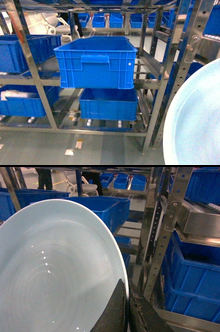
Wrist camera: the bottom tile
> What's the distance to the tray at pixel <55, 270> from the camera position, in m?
0.136 metres
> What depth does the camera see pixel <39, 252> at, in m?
0.145 metres
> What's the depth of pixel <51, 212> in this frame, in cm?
13.5 centimetres
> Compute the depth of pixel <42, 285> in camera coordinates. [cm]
13.7 centimetres
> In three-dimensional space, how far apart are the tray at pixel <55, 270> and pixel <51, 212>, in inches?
2.3 inches
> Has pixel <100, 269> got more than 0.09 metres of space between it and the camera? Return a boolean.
true
